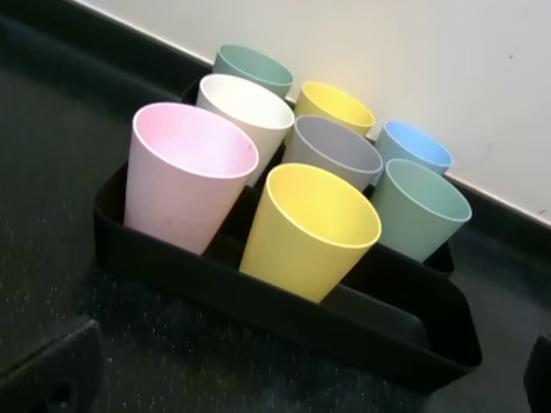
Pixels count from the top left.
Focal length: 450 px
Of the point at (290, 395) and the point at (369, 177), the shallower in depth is the point at (290, 395).
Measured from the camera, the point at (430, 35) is 20.3 inches away.
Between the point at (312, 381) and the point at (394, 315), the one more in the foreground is the point at (312, 381).
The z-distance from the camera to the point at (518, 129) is 21.8 inches.
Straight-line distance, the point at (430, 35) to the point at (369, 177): 9.8 inches.
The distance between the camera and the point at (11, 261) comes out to 10.5 inches.
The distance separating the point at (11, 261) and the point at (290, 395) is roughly 7.2 inches.
